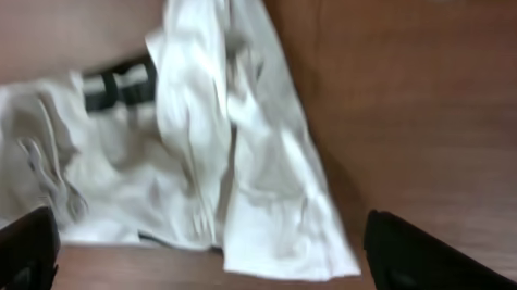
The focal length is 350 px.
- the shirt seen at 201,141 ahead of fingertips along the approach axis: 13.5 centimeters
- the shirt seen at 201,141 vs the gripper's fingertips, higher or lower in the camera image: higher
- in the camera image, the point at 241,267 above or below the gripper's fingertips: below
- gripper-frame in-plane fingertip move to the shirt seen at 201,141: left by 1.2 centimeters / down by 5.7 centimeters
